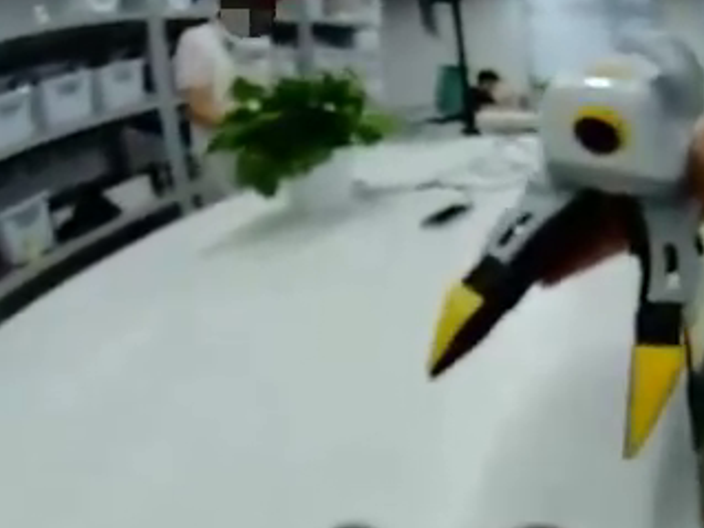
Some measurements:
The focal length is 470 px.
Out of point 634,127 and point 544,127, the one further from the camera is point 544,127.
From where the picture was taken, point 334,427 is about 12.5 in away.
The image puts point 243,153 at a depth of 34.2 in.
